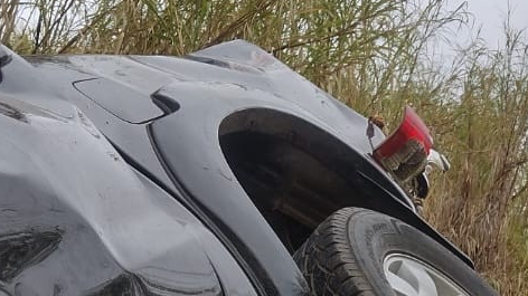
> What's the depth of the wheel arch in this frame? Give it in metres. Answer in JSON.
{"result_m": 2.99}
